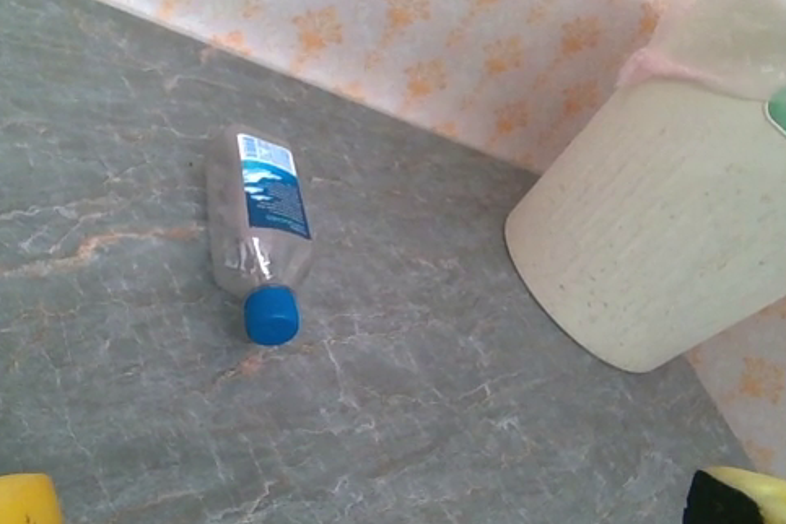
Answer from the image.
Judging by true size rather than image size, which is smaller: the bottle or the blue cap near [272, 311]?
the blue cap
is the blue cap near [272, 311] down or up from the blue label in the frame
down
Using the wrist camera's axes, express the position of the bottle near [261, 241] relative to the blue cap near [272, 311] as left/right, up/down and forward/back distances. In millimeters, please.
left by 9 millimeters, up by 39 millimeters, forward by 16 millimeters
